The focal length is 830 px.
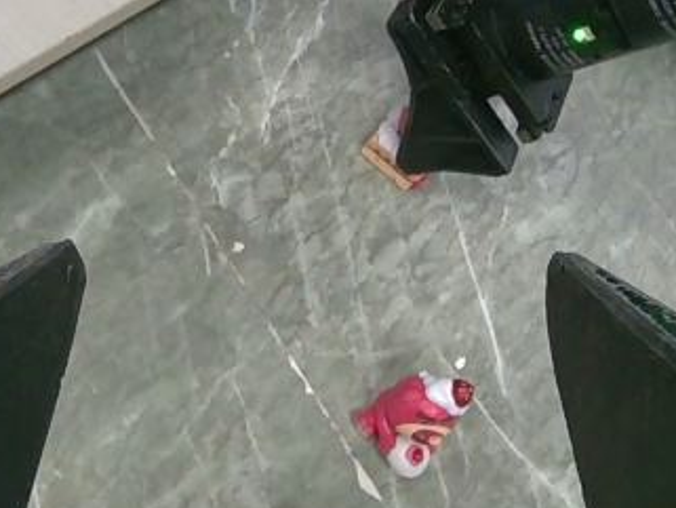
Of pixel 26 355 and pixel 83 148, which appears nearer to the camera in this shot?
pixel 26 355

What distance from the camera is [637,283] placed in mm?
542

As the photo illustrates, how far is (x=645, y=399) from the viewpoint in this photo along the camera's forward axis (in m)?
0.101

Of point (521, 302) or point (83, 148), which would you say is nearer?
point (83, 148)

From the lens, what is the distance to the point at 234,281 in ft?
1.470

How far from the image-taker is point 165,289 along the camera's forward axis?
1.420ft

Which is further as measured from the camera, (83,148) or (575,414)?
(83,148)

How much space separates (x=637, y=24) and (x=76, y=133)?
289 mm

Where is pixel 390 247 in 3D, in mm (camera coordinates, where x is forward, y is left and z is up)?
(487, -31, 5)

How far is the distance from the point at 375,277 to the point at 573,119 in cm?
20.1

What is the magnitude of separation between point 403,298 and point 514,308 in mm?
74

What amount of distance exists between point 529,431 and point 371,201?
6.28 inches

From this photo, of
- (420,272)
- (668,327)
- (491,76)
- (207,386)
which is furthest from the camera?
(420,272)

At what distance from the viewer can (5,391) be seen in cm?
12.1

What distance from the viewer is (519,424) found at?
0.480m

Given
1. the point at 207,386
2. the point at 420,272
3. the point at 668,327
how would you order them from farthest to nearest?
the point at 420,272 > the point at 207,386 > the point at 668,327

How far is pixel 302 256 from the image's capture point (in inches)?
18.33

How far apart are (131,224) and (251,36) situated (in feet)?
0.474

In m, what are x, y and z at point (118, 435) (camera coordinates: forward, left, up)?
(0.404, 0.105, -0.086)

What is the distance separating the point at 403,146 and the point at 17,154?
0.206 meters

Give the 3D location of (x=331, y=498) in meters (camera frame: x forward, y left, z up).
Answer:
(0.431, 0.003, -0.122)

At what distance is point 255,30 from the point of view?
1.646 feet

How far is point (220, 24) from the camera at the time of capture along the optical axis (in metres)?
0.494
